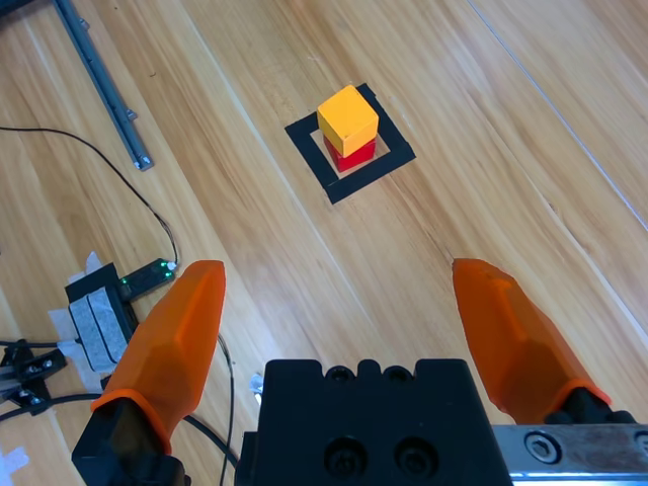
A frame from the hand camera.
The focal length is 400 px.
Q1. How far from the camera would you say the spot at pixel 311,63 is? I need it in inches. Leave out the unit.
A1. 17.5

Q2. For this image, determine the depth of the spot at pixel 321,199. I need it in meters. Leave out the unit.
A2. 0.415

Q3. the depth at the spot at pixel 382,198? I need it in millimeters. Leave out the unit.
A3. 412

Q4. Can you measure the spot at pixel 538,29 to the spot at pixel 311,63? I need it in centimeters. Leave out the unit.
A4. 25.6

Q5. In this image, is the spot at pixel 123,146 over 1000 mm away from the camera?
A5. Nope

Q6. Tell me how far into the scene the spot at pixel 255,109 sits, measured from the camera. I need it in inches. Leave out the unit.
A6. 17.2

